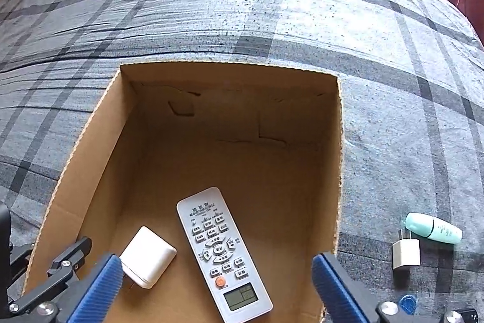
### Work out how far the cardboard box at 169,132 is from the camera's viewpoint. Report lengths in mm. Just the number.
320

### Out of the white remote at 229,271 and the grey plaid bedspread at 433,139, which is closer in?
white remote

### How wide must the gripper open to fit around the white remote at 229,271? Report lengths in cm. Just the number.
4.8

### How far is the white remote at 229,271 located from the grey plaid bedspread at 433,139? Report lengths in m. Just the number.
0.347

